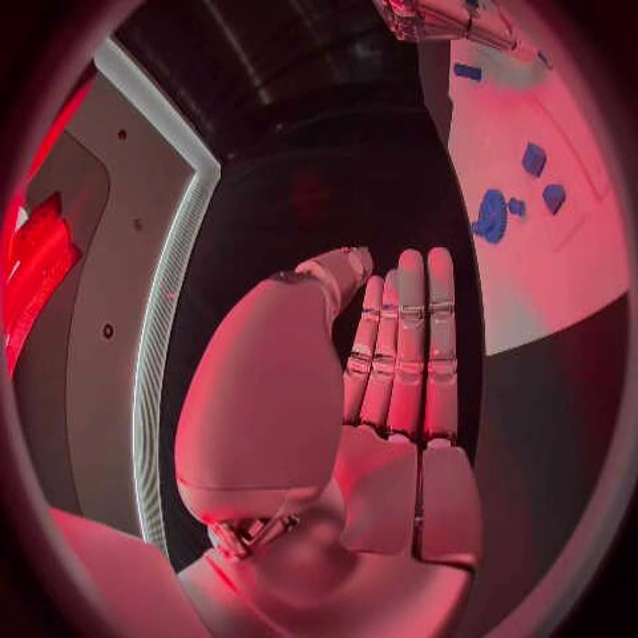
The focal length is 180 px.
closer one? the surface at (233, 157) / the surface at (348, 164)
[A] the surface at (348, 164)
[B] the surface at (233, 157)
A
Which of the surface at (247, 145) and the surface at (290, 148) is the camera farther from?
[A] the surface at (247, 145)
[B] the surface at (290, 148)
A
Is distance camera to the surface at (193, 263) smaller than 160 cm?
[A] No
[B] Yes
B
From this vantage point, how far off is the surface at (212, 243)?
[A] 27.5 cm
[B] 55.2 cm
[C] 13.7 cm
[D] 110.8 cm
D
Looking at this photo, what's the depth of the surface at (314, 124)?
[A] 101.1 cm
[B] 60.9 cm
A
